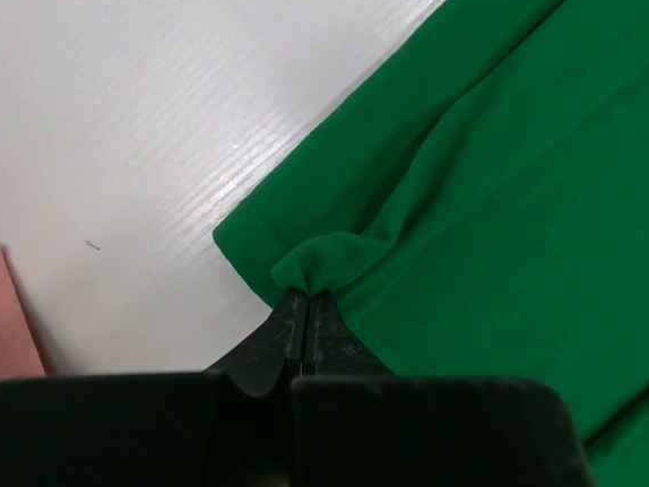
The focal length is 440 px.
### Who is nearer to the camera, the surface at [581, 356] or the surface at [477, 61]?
The surface at [477, 61].

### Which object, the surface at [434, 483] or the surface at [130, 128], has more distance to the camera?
The surface at [130, 128].

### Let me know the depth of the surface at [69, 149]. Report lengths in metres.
0.173 metres.

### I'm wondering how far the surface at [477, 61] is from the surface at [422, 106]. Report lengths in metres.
0.026 metres.

